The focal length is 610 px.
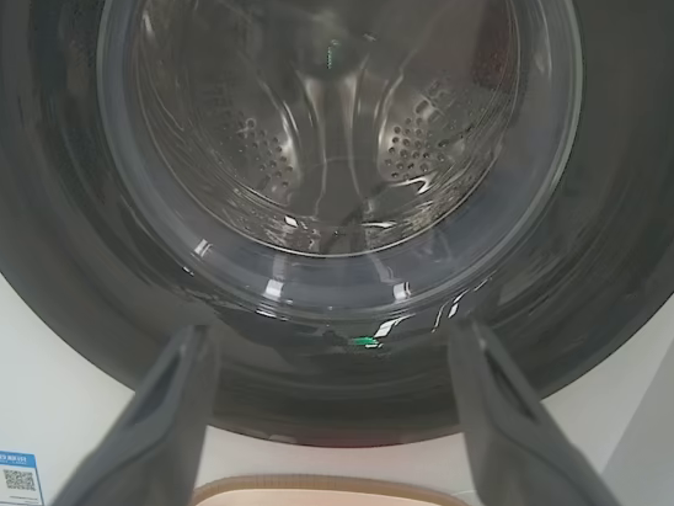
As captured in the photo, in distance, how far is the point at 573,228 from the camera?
386mm

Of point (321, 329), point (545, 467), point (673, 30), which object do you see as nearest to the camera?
point (545, 467)

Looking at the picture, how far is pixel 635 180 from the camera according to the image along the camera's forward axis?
14.29 inches

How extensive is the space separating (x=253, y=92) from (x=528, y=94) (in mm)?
178

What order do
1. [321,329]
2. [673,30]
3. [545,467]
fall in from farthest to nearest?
[321,329] → [673,30] → [545,467]

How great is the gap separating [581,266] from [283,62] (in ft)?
0.78

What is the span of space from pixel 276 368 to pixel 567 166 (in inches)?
9.45

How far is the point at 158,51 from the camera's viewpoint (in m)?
0.37

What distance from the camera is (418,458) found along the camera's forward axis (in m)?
0.53

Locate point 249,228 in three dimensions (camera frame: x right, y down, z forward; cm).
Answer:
(-6.5, -1.7, 44.1)

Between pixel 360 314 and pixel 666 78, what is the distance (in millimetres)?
248

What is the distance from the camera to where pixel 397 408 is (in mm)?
439

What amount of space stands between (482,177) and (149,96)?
0.23 metres

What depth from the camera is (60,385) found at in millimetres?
485

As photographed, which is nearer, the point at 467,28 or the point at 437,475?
the point at 467,28

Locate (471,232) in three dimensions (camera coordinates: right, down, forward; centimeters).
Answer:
(9.6, -1.4, 42.8)

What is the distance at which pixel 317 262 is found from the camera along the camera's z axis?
1.492 ft

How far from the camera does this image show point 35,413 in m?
0.50

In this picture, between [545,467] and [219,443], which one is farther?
[219,443]

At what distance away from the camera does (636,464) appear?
79.8 centimetres

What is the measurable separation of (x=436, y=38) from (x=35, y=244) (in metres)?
0.29

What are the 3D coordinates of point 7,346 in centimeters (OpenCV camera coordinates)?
(-25.8, 7.4, 46.5)
